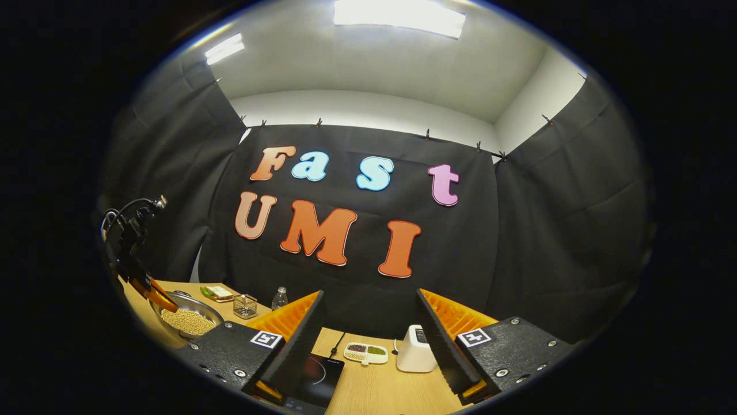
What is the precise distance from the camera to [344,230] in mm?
737

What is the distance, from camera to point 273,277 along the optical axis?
2.414 ft

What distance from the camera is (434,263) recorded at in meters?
0.697

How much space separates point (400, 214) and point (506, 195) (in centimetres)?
58.5

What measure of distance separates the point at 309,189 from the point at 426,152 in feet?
1.866

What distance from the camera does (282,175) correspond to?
83.3 centimetres

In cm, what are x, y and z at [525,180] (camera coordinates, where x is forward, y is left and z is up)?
(65.1, -76.3, 24.4)

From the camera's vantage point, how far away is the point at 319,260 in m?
0.723

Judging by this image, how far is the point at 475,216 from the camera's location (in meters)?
0.737

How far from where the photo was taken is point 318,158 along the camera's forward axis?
82.7 centimetres

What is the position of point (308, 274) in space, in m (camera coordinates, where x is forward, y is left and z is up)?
(0.715, 0.234, -0.220)

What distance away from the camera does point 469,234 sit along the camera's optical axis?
28.30 inches

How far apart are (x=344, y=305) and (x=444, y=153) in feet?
2.887

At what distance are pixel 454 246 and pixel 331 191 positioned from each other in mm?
569

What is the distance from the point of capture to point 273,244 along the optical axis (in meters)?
0.762

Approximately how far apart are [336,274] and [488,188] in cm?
81.9

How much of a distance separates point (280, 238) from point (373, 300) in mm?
489

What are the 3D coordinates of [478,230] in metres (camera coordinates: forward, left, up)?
(0.723, -0.483, -0.023)
